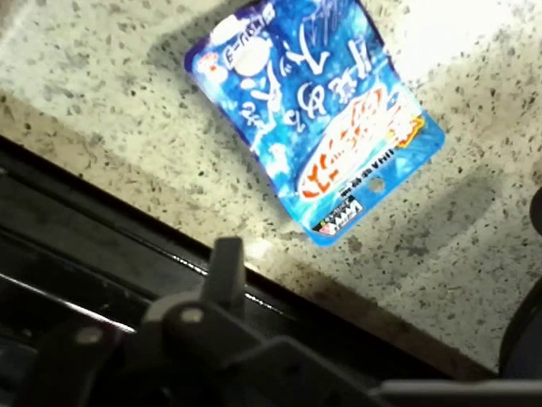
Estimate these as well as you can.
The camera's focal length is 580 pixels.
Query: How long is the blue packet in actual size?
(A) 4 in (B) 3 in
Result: (A)
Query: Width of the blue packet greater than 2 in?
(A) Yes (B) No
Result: (A)
